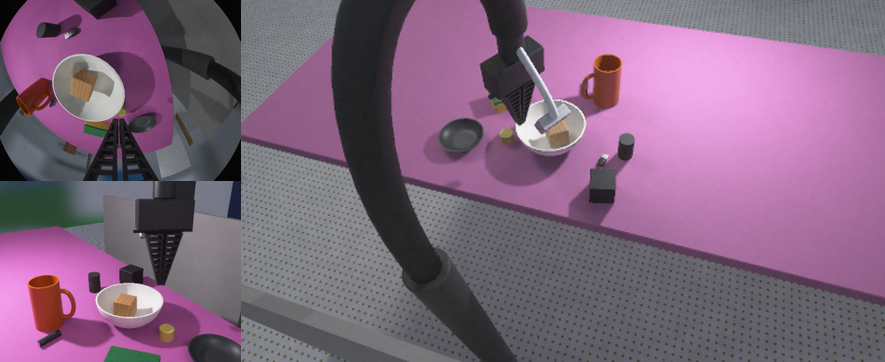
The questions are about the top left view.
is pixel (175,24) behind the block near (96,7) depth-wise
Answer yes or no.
Yes
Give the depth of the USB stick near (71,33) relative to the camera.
Approx. 0.117 m
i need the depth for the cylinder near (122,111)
Approx. 0.206 m
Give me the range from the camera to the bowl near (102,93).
Approx. 0.200 m
